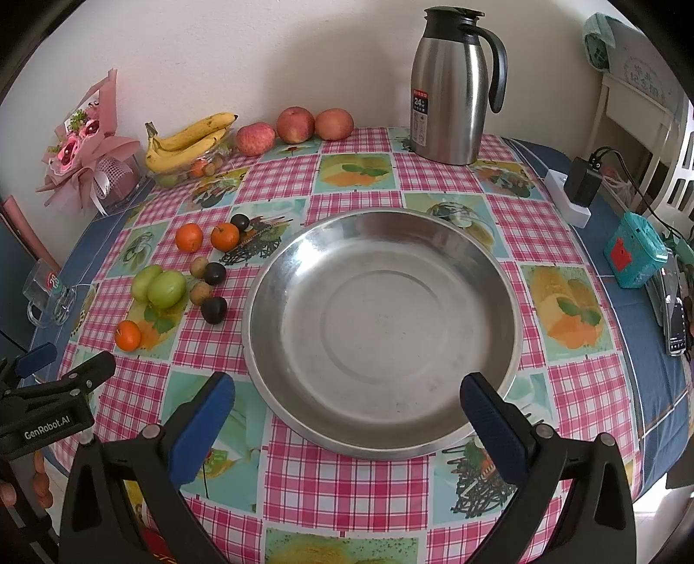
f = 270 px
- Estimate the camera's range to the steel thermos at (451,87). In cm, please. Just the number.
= 27.1
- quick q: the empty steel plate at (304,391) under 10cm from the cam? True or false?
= false
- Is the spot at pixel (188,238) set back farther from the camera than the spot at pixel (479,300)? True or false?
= true
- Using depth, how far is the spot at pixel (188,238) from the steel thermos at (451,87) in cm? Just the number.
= 42.4
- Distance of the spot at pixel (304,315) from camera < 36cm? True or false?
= true
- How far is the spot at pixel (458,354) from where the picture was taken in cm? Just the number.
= 21.0
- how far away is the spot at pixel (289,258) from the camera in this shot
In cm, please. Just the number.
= 25.5
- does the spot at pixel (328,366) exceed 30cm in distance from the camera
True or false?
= false
